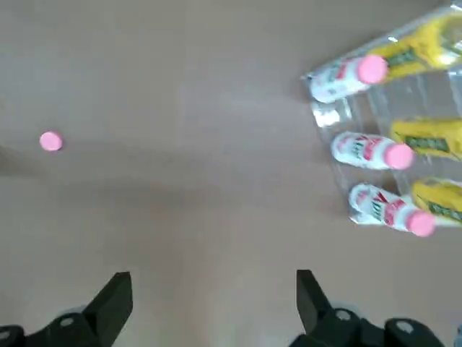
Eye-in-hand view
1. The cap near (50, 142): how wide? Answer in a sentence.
My estimate is 5 centimeters.
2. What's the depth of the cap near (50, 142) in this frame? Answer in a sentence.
It's roughly 59 centimeters from the lens.
